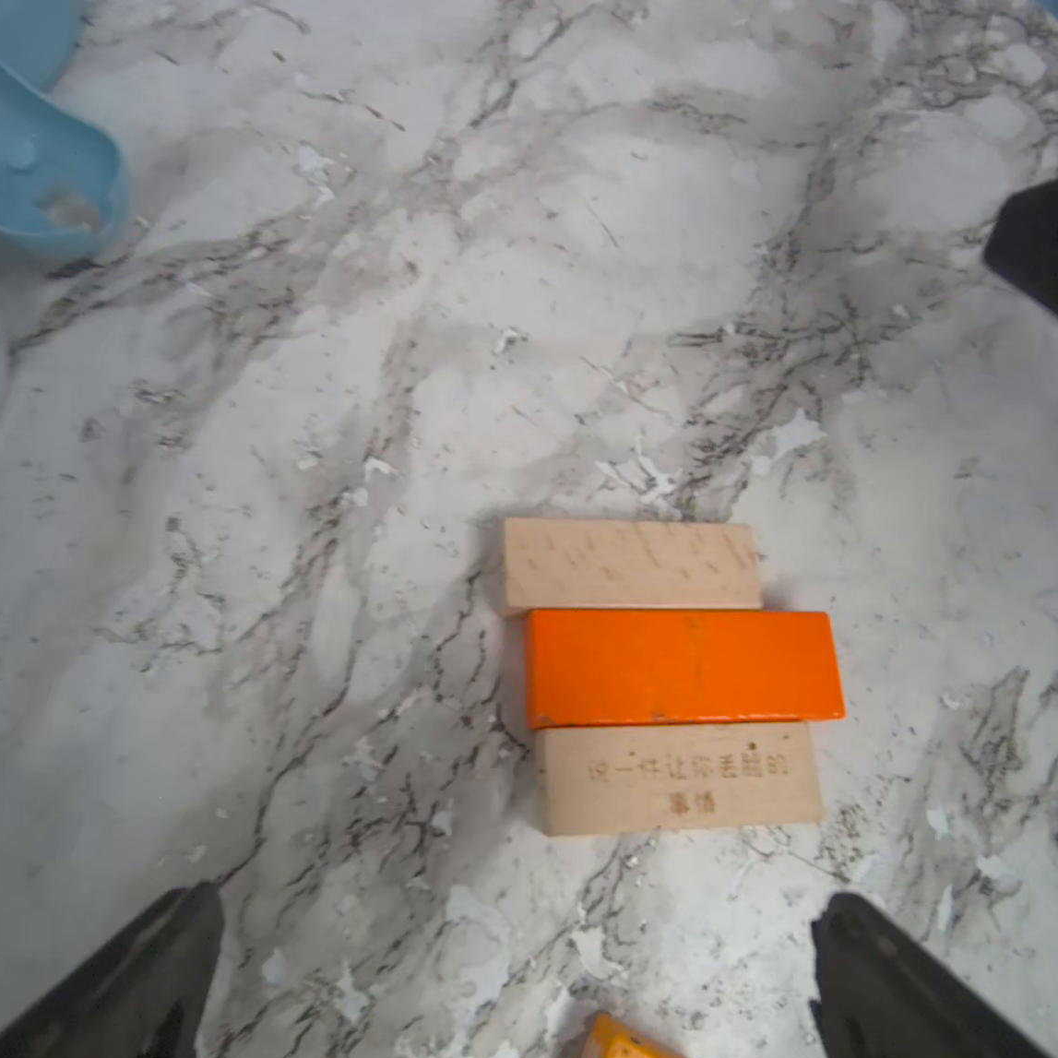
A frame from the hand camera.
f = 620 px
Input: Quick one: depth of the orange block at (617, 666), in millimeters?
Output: 170 millimeters
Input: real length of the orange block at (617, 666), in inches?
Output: 3.6 inches
